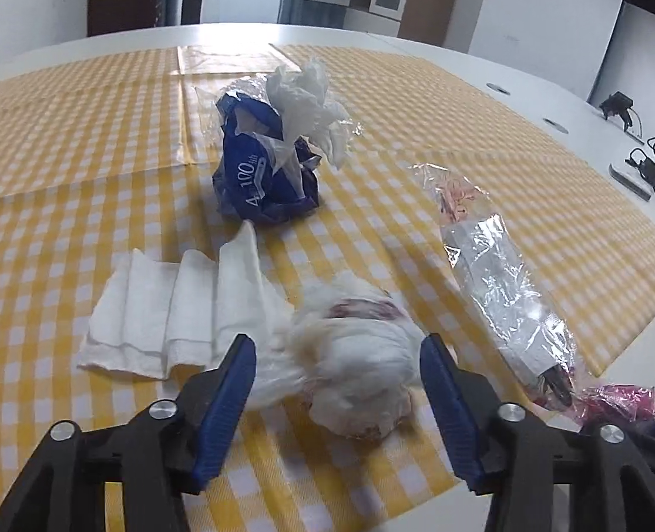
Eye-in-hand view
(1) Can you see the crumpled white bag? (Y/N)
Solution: Y
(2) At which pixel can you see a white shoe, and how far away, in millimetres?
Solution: not in frame
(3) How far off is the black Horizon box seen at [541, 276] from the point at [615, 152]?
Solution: not in the image
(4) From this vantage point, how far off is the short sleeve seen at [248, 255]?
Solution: not in view
